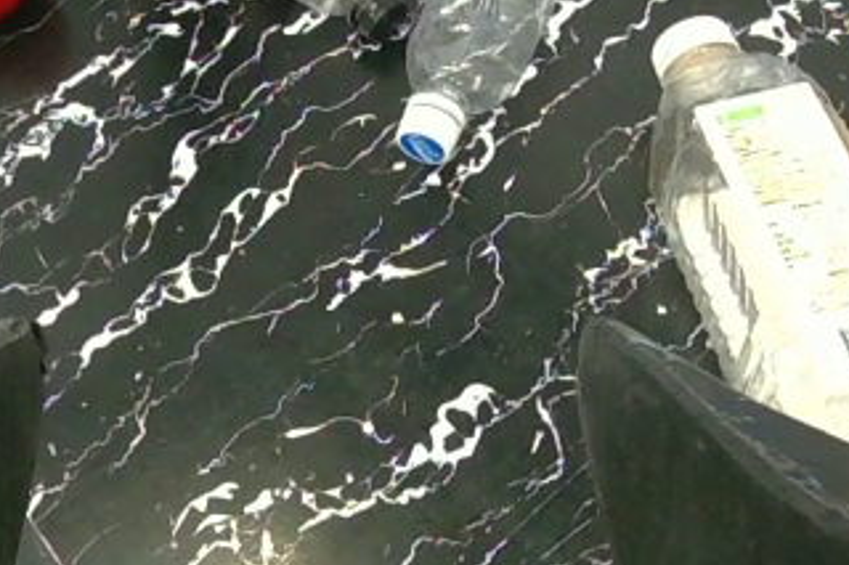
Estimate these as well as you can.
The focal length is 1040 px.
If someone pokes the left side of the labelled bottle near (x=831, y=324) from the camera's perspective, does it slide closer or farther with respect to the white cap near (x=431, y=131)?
Farther
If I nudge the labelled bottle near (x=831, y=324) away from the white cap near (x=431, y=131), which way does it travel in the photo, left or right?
Right
